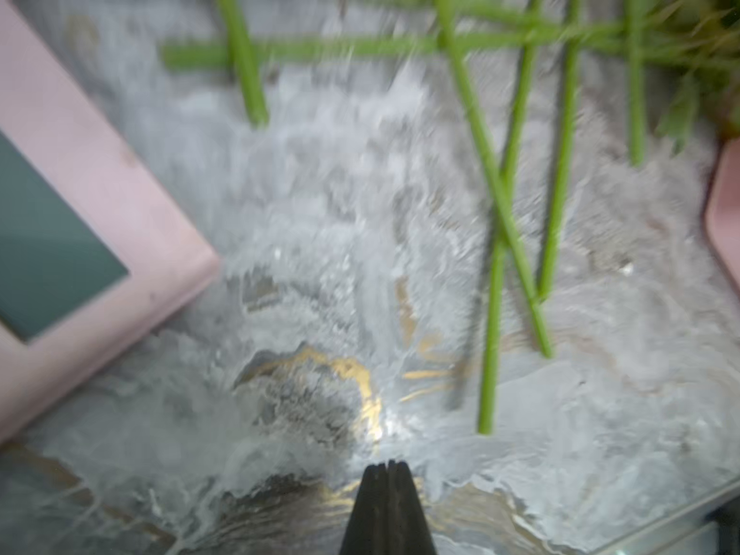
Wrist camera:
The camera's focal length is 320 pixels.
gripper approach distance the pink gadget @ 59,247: 0.013 meters.
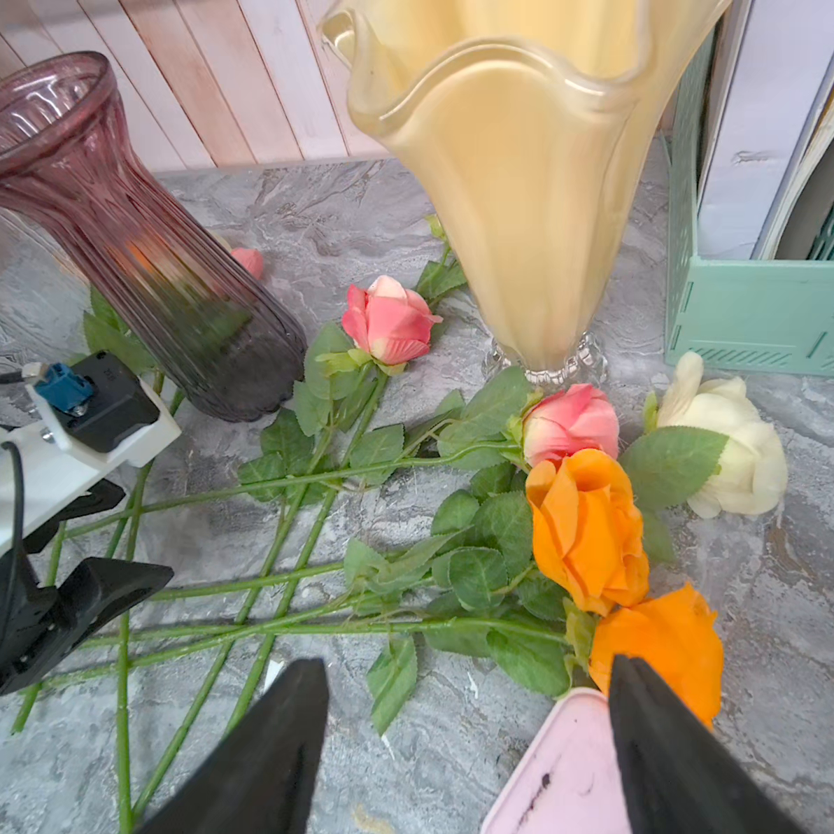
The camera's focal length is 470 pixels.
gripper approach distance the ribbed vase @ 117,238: 0.212 meters.
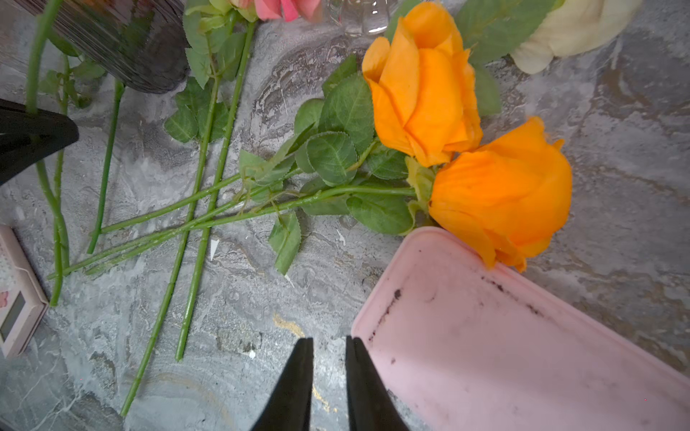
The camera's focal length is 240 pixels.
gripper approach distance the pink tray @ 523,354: 0.016 meters.
